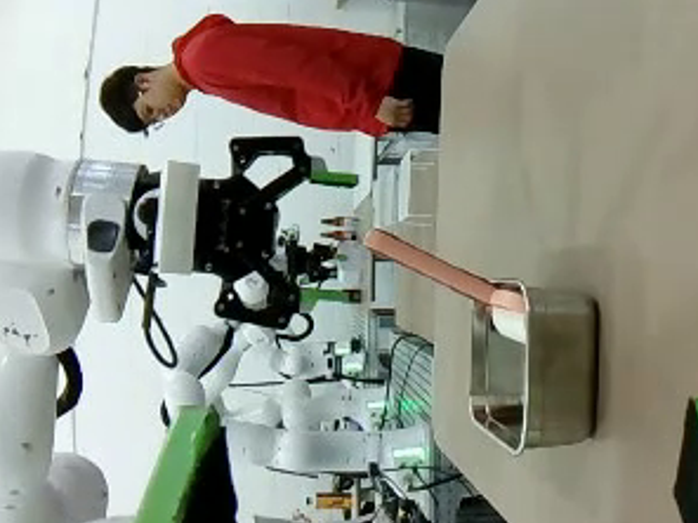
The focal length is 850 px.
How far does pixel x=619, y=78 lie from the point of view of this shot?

Approximately 56.5 cm

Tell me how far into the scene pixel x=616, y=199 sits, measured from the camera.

Approximately 56.6 cm

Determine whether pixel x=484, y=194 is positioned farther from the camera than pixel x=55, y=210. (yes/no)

Yes

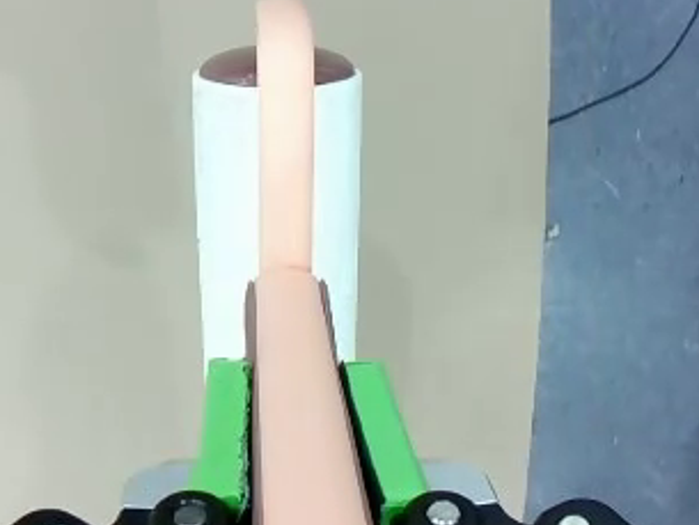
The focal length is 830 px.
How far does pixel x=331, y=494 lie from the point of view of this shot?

Approximately 11.2 cm

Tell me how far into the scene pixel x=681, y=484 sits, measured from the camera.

Approximately 141.5 cm

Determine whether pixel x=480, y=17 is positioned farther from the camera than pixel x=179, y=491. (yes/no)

Yes

